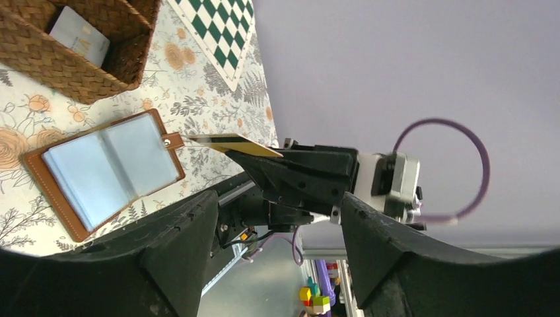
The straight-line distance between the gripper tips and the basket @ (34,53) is 26.3 centimetres.
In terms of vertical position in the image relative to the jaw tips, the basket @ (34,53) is further up.
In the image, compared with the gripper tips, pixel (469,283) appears lower.
